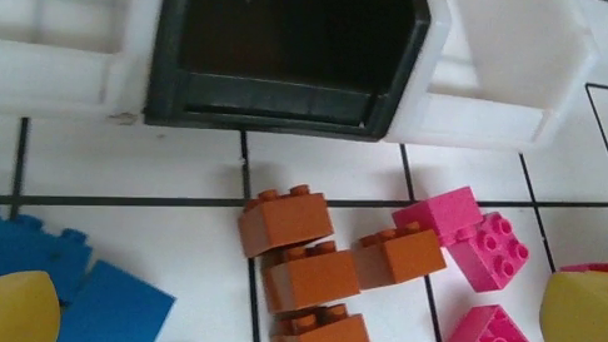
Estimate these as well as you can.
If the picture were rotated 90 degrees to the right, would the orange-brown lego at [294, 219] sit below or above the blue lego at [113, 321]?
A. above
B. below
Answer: B. below
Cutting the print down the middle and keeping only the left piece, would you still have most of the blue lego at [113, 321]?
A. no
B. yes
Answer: B. yes
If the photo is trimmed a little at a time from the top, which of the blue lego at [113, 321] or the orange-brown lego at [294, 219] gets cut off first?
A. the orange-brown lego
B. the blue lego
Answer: A. the orange-brown lego
